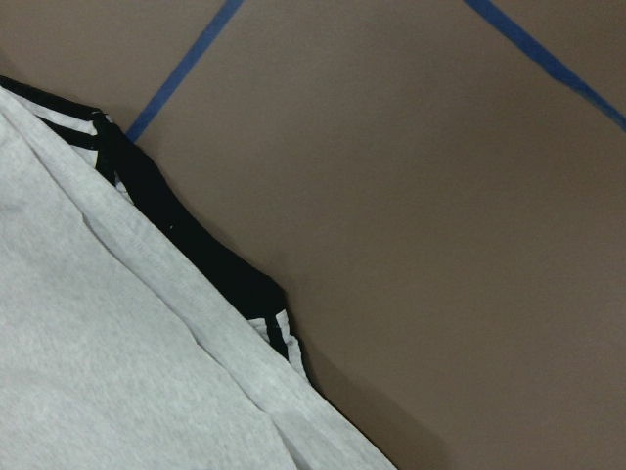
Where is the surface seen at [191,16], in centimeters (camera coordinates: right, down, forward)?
(-8.4, -14.8, 30.8)

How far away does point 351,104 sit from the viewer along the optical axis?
29.7 cm

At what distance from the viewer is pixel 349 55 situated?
0.972 ft

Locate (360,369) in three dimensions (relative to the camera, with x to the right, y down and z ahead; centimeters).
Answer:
(3.1, 9.2, 30.6)

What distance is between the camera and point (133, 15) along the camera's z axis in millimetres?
315

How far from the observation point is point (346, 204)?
11.85 inches

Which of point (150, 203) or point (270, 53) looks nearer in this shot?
point (270, 53)

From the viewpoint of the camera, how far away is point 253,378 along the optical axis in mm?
317

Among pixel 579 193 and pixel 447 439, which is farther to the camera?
pixel 447 439

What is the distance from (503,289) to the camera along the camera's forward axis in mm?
286

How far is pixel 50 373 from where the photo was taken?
34.6 cm

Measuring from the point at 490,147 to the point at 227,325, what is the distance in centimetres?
21.2

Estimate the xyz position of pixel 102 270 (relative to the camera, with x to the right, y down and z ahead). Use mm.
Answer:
(-157, 28, 336)

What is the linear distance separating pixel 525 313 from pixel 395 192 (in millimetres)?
111

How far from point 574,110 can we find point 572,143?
0.065ft

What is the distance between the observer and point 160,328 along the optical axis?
33.0 cm

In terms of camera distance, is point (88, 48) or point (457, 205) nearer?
point (457, 205)

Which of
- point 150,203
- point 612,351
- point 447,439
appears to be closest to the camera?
point 612,351

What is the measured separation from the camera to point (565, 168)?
27.6 centimetres

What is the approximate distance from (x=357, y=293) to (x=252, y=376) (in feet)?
0.31

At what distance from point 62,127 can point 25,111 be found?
30mm

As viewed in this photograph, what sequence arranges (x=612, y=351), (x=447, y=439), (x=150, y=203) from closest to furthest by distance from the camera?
(x=612, y=351), (x=447, y=439), (x=150, y=203)

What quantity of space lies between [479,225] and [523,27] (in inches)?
4.85
